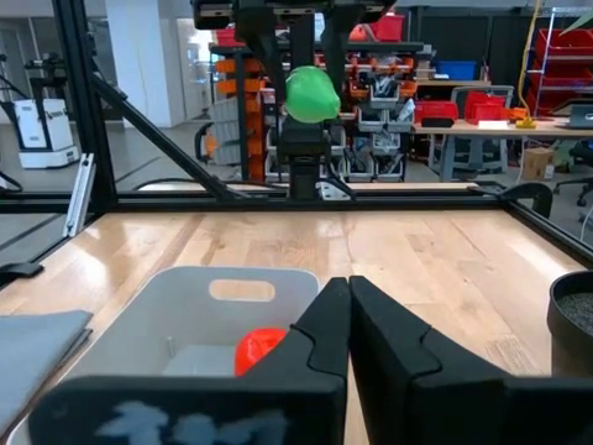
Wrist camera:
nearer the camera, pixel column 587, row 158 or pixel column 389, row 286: pixel column 389, row 286
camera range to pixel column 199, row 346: 35.7 cm
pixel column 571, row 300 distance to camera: 27.2 cm
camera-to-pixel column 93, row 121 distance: 65.7 cm
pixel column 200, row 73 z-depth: 492.6 cm
